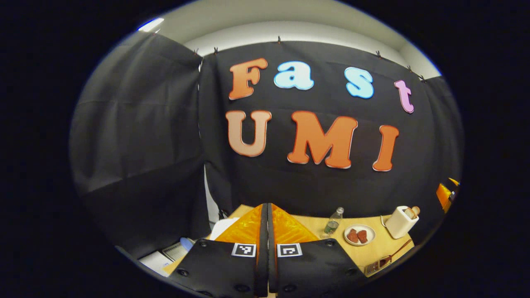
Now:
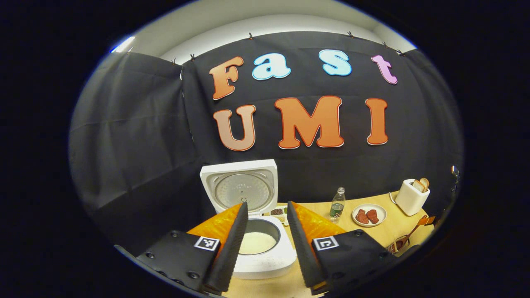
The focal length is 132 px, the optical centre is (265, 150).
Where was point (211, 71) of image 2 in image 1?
[232, 68]
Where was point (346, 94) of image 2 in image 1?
[363, 117]
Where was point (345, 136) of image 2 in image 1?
[353, 159]
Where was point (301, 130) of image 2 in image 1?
[312, 147]
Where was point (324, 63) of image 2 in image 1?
[347, 82]
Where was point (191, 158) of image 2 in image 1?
[195, 154]
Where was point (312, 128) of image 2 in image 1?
[324, 146]
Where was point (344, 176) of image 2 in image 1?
[343, 196]
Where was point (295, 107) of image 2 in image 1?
[311, 122]
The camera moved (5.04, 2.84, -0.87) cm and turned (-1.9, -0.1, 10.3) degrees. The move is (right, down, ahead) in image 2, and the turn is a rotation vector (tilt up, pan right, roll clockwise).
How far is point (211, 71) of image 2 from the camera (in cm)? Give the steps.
Same point in image 1: (232, 68)
Lens distortion: too large to triangulate
Estimated depth: about 80.0 cm
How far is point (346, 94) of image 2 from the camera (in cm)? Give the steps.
Same point in image 1: (363, 117)
Lens distortion: too large to triangulate
Estimated depth: about 54.1 cm
